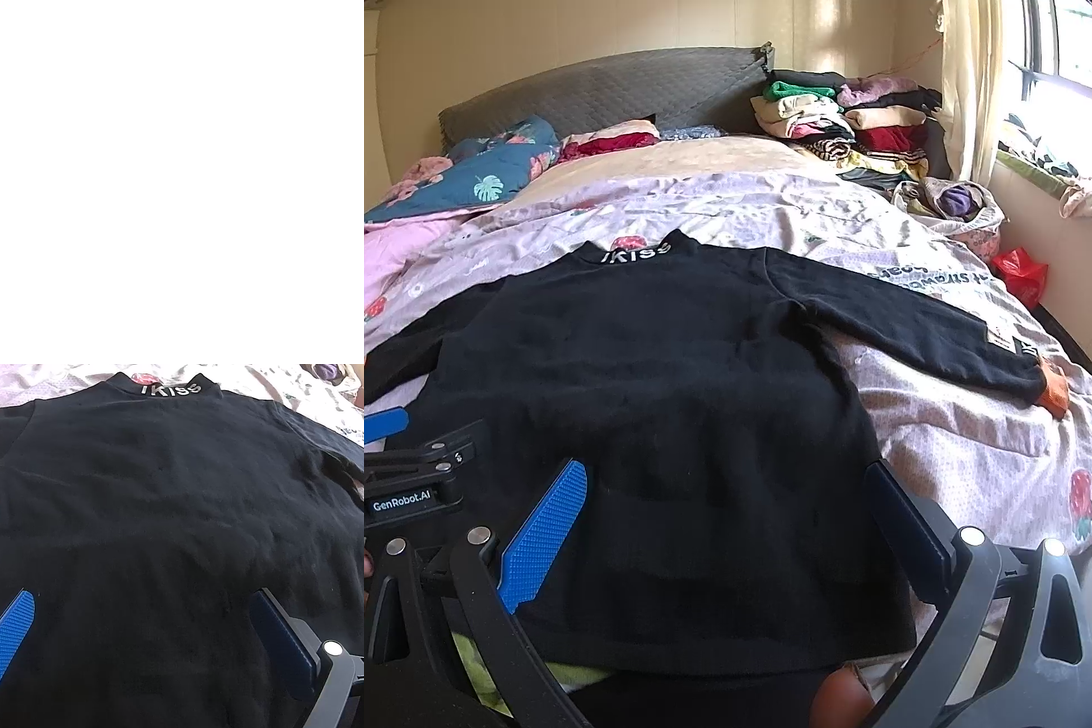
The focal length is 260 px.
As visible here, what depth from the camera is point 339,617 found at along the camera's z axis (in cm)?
19.0

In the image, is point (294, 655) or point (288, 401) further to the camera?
point (288, 401)

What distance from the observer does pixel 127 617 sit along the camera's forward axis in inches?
6.15

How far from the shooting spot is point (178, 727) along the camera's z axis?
13.4 centimetres

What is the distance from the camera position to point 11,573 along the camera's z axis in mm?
147

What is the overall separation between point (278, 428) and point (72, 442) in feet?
0.856

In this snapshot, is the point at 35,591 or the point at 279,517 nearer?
the point at 35,591

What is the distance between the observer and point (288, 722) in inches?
5.83

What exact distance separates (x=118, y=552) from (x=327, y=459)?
0.906ft

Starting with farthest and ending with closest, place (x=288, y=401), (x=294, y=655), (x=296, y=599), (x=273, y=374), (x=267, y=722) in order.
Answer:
(x=273, y=374)
(x=288, y=401)
(x=296, y=599)
(x=267, y=722)
(x=294, y=655)

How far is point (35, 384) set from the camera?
31.2cm

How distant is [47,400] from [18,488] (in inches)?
7.06

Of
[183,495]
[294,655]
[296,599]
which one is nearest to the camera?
[294,655]

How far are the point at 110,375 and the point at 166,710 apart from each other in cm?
43.4

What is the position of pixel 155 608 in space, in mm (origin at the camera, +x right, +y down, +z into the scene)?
(-16, 39, 163)

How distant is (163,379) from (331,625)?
417 mm

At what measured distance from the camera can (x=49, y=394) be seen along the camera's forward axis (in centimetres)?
30.1

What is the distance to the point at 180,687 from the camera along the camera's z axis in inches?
5.79

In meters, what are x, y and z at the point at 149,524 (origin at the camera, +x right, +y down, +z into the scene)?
(-0.024, -0.016, 0.196)

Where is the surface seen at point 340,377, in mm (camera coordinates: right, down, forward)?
(1007, -937, 1121)

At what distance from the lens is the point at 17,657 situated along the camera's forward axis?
0.126 meters

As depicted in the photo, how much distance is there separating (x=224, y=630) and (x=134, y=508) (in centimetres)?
11.4
